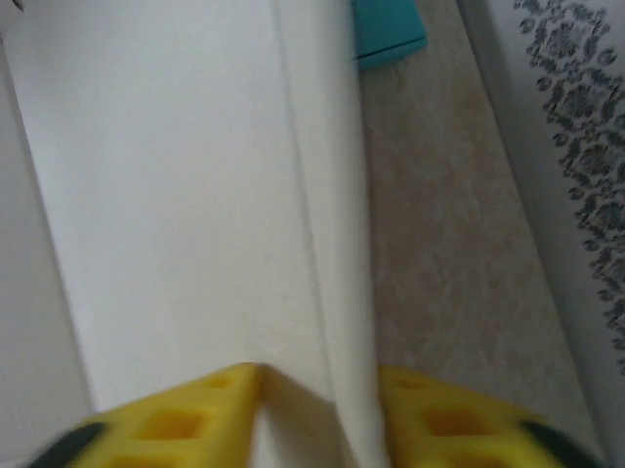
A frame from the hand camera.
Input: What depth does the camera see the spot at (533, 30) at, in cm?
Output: 37.8 cm
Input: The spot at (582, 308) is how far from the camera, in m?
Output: 0.441 m
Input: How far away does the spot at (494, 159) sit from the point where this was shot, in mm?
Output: 410 mm
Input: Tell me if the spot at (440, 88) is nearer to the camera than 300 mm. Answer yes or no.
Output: no
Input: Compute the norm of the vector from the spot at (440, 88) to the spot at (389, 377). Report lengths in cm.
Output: 36.5 cm
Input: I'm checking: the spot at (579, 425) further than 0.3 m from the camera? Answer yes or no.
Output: yes
